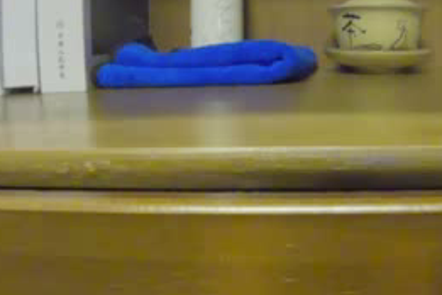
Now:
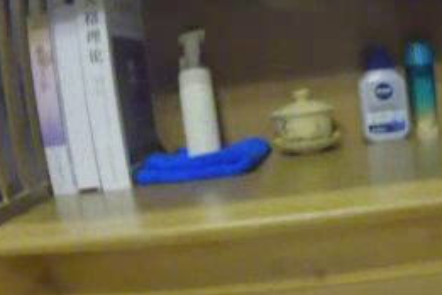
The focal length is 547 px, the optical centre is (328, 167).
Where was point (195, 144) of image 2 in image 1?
[203, 37]
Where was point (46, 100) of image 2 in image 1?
out of view
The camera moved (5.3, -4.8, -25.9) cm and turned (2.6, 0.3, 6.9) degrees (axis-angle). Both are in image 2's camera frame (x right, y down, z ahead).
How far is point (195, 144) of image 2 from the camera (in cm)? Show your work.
Same point in image 1: (203, 37)
Lens distortion: too large to triangulate
Depth ≈ 69.1 cm
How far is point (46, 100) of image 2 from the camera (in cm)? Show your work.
Same point in image 1: out of view, so can't triangulate
Depth ≈ 57.7 cm
